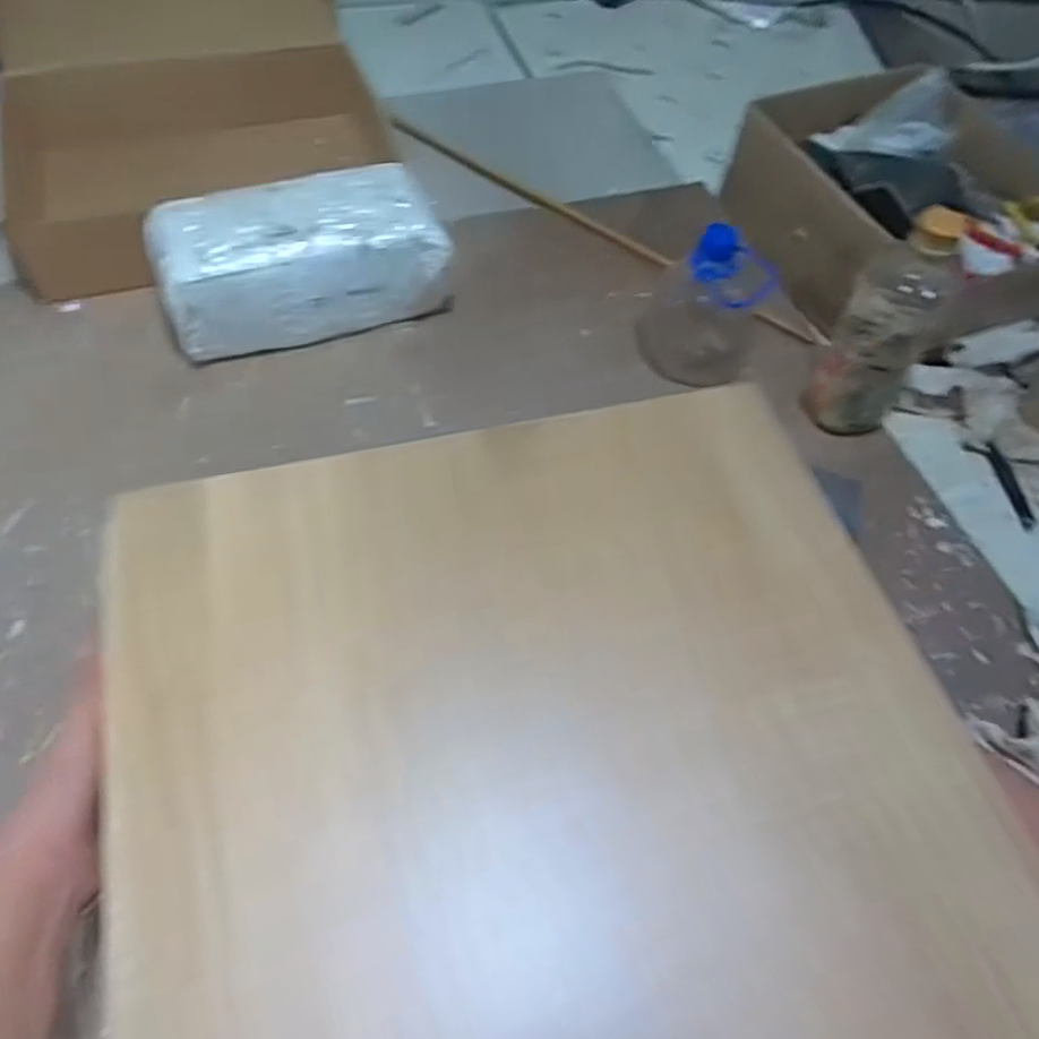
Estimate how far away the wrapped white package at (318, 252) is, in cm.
70.1
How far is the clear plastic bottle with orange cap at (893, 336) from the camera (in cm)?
62.2
